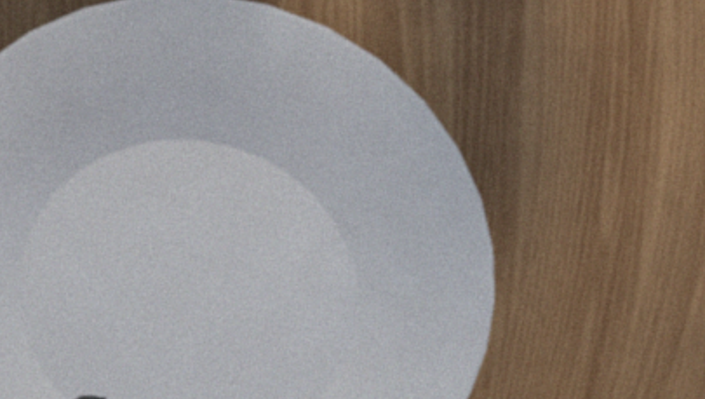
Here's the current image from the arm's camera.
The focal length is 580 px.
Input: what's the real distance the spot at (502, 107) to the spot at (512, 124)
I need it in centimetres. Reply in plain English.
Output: As the crow flies, the spot at (502, 107) to the spot at (512, 124) is 0.9 cm.
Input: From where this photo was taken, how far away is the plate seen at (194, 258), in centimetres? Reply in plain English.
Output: From the lens, the plate seen at (194, 258) is about 21.2 cm away.
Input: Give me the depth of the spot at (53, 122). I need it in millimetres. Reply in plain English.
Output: From the lens, the spot at (53, 122) is about 184 mm away.
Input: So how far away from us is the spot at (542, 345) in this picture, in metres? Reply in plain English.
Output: Along the camera's viewing axis, the spot at (542, 345) is 0.255 m out.
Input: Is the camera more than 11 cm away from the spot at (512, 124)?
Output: yes
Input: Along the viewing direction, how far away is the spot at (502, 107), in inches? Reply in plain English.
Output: The spot at (502, 107) has a depth from the camera of 8.8 in.
